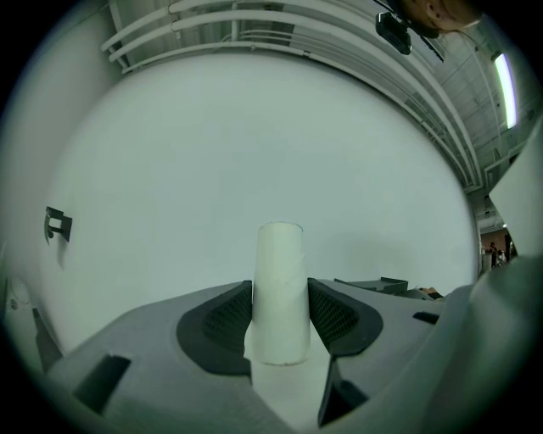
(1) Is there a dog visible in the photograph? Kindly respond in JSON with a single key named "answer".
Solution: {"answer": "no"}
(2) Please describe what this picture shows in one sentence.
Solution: A wide-angle view shows a gripper with dark pads holding a pale cylindrical object in front of a large white surface, with pipes running overhead.
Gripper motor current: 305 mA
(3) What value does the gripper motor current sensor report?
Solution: The gripper motor current is reported as 305 mA.
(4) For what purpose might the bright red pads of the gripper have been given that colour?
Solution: The pads are black, not red.
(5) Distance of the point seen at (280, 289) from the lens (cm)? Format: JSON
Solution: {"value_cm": 9.6}
